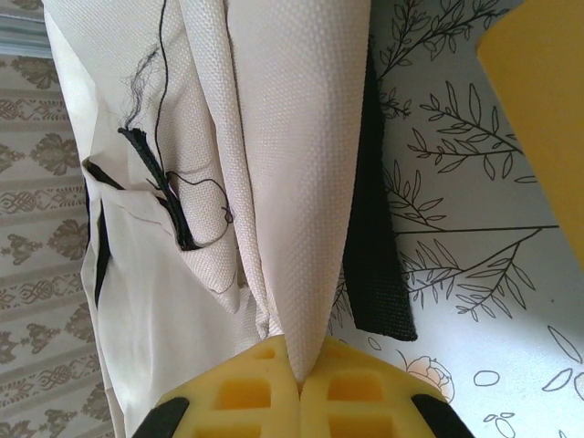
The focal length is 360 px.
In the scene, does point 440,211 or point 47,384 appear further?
point 47,384

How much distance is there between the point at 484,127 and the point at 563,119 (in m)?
0.026

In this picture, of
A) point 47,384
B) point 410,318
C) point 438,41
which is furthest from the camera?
point 47,384

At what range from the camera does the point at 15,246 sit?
1.756 ft

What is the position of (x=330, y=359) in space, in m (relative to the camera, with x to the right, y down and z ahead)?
(0.008, 0.030, 0.077)

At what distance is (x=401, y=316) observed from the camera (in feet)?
0.394

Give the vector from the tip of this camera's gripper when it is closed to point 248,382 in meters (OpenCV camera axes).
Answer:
(-0.010, -0.003, -0.022)

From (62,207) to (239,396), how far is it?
0.625 meters

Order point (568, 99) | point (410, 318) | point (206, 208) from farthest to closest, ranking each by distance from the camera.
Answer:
point (206, 208), point (410, 318), point (568, 99)

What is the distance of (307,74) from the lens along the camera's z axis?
0.069 metres

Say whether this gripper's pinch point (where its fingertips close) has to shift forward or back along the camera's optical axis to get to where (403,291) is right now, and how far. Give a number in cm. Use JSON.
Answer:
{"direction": "forward", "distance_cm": 2.5}

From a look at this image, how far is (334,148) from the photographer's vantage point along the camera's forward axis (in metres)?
0.069

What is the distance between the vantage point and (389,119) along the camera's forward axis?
0.111m

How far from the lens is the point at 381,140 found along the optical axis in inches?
4.50

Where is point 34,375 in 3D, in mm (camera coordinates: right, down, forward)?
(-402, 242, 544)

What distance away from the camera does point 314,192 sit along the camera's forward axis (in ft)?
0.234

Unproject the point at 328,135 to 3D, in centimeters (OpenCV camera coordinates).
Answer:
(0.6, -1.6, 6.8)

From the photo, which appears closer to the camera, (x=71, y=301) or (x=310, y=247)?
(x=310, y=247)

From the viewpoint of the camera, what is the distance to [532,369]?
91mm

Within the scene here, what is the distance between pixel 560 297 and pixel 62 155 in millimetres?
675

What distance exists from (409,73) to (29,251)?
633 millimetres

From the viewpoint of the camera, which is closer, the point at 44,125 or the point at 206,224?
the point at 206,224

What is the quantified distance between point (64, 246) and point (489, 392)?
0.640m

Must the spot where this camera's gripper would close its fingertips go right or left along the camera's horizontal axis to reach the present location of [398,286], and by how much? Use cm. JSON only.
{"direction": "right", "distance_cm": 3.3}

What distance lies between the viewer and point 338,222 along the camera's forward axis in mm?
73

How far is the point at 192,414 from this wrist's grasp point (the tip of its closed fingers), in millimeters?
39
